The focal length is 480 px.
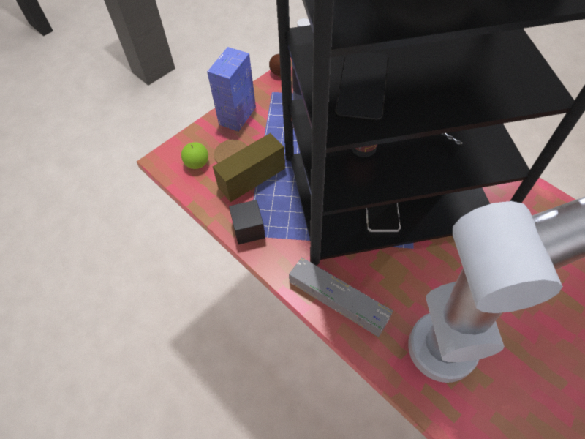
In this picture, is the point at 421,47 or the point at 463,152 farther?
the point at 463,152

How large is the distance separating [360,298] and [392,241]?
0.167 meters

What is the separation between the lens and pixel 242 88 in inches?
44.96

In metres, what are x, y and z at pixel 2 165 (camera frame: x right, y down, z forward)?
(-1.379, -0.256, 2.264)

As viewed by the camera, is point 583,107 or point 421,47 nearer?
point 583,107

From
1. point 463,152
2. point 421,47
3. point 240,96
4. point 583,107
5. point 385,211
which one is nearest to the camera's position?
point 583,107

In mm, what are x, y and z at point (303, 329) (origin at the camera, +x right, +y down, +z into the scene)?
(40, 417, 1802)

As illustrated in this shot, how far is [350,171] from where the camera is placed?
901 mm

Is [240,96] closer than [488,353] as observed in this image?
No

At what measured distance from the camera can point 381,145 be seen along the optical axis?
0.933 metres

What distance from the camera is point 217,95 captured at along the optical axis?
113.1 centimetres

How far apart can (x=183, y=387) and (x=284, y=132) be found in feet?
3.537

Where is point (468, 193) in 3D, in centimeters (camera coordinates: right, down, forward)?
(39.9, -5.9, 108.0)

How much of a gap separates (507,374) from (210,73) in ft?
2.862

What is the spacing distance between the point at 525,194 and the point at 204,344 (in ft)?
4.168

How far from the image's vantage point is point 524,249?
538 millimetres

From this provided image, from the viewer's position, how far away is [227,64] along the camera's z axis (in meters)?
1.089

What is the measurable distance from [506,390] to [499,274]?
440 millimetres

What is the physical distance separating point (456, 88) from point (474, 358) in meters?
0.438

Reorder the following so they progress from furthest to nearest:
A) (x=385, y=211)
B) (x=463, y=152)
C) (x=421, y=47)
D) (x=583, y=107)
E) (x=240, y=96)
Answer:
(x=240, y=96) > (x=385, y=211) > (x=463, y=152) > (x=421, y=47) > (x=583, y=107)

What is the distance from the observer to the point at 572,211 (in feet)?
1.975

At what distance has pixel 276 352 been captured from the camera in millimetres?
1758

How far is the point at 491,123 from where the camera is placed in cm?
73.0
